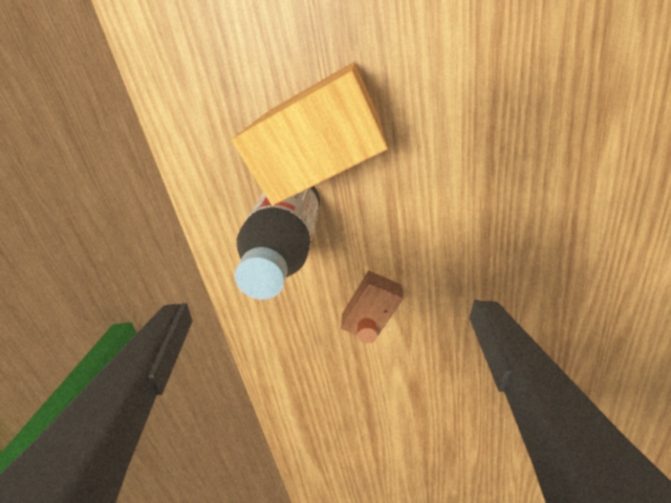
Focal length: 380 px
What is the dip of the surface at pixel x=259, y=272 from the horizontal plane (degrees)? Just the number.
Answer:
0
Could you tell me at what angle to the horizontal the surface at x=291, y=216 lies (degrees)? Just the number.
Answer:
89
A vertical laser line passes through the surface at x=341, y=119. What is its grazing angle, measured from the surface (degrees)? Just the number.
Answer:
90
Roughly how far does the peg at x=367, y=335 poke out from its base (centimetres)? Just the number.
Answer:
1.6
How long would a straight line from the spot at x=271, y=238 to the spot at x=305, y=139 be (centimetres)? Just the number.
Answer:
6.7
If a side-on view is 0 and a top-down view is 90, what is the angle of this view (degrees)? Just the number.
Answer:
61
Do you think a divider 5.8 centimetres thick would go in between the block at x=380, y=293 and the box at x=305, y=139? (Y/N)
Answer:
Y
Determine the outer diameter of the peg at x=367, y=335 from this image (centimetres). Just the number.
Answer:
1.9
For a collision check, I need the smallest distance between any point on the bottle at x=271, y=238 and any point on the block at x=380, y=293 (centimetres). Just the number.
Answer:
7.6
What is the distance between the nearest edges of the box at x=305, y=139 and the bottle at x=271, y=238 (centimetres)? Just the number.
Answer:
1.4
